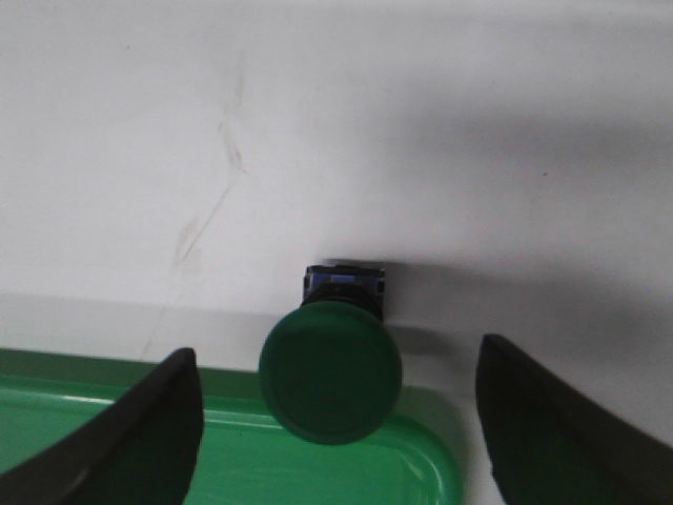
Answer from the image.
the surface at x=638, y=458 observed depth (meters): 0.07
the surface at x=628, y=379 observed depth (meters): 0.21
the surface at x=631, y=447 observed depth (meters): 0.07
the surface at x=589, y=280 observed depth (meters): 0.20
